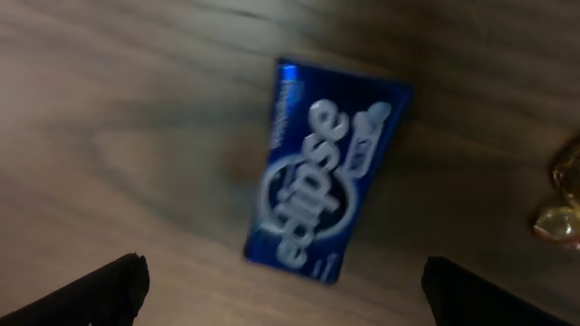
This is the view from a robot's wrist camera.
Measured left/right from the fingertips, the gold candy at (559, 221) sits 98 mm to the right.
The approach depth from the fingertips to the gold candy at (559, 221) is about 14 mm.
